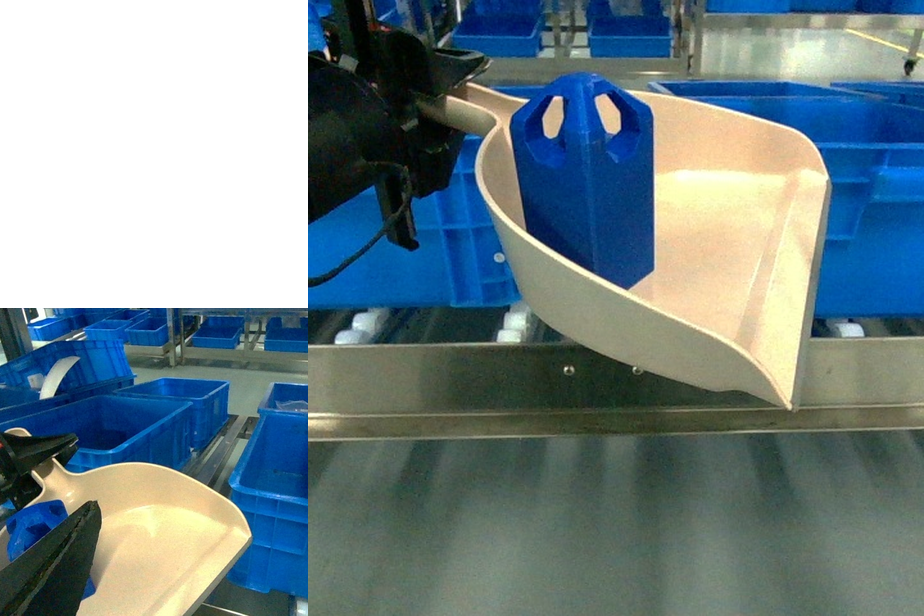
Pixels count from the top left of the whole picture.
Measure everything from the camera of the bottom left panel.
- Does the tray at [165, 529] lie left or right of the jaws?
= left
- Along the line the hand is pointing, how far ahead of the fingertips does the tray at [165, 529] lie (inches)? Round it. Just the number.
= 6
